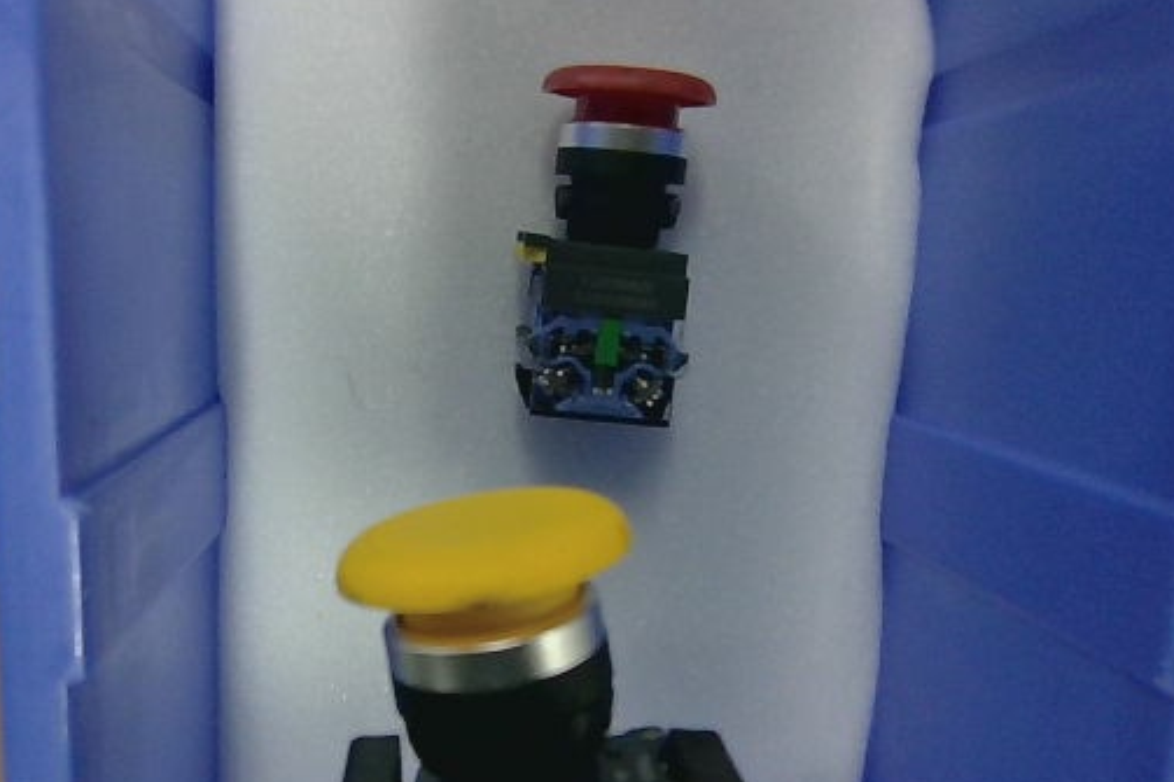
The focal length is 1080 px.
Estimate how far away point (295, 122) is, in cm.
25.9
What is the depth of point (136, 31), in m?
0.199
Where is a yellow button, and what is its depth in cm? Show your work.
Pixel: (502, 554)
Edge pixels: (336, 576), (628, 540)
Span in pixels = √((628 − 336)² + (576 − 540)²) = 294 px
Real span ≈ 4.1 cm
Depth = focal length × real span ÷ span in pixels = 1080 × 4.1 ÷ 294 = 15.1 cm
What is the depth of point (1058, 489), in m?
0.202
